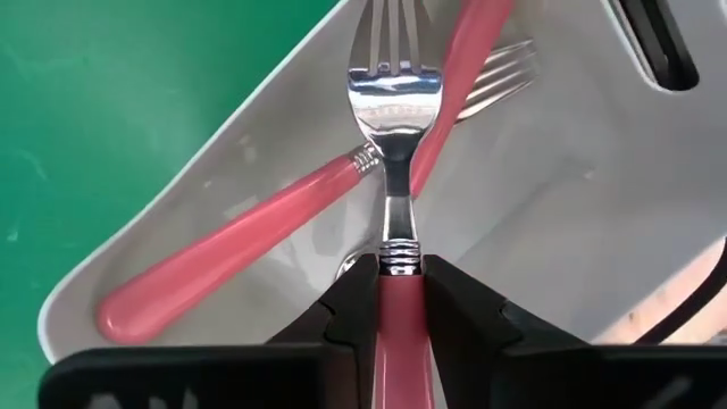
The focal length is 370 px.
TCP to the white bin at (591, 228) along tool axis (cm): 7.6
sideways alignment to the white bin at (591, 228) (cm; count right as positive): 10.4
